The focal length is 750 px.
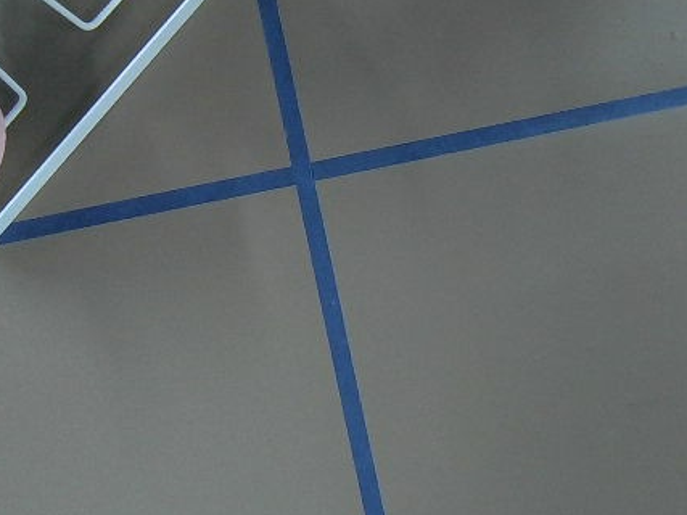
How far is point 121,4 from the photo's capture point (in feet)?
1.282

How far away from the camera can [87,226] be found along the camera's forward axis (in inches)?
15.11

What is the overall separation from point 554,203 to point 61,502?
292mm

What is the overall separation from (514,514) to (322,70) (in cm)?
24.8

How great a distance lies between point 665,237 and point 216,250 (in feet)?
0.759

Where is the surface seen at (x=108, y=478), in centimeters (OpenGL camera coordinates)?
(-11.8, -11.1, -37.4)

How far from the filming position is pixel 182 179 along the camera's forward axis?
0.386m

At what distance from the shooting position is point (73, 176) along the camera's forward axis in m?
0.386

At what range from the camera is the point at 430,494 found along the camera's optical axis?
1.227ft

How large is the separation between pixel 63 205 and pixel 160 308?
7.1cm

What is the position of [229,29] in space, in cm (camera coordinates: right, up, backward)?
(-5.8, 11.6, -39.2)

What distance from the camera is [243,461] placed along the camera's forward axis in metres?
0.375

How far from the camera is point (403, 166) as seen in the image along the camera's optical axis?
0.387 metres

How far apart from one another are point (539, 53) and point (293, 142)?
0.443ft

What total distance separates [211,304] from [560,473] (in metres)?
0.198

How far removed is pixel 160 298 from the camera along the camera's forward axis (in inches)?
15.01

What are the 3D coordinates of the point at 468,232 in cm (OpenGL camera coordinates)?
(6.4, 1.3, -38.4)

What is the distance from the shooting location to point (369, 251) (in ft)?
1.258
